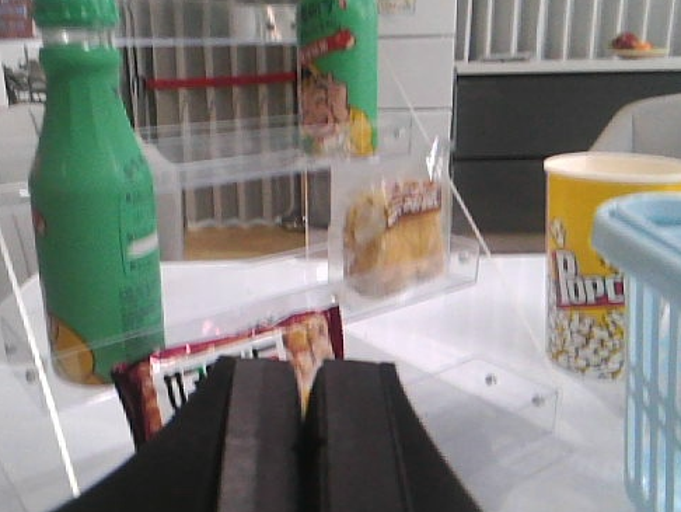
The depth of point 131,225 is 363 mm.
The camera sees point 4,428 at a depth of 526 mm.
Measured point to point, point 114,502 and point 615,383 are 593 mm apart.
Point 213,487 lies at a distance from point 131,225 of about 303 mm.
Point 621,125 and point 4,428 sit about 1589 mm from each other.
